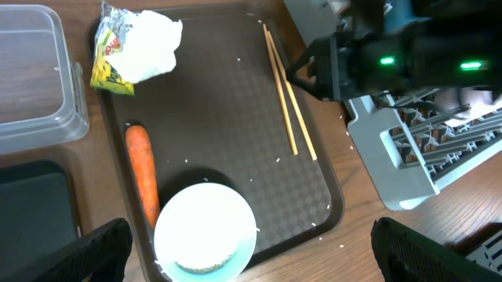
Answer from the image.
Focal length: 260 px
Estimate the camera-relative 3D coordinates of the carrot. Units: inches. Axes: x right, y down, z forward.
(-5.8, -0.3, 12.7)

